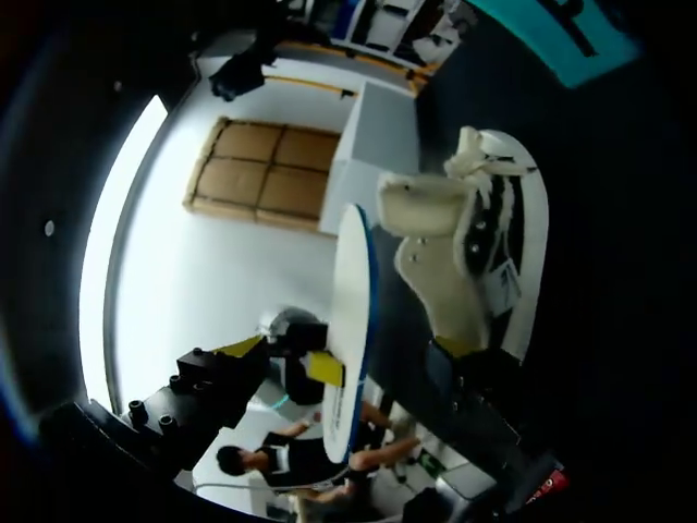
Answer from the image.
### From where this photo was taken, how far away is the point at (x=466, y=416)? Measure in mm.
179 mm

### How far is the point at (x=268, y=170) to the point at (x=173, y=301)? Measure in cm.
117.0 cm

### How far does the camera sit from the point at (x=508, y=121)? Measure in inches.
7.6 in

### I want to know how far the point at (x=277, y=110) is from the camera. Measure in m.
1.661 m

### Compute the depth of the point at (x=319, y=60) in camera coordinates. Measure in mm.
1536 mm

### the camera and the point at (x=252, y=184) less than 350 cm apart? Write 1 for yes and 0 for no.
1

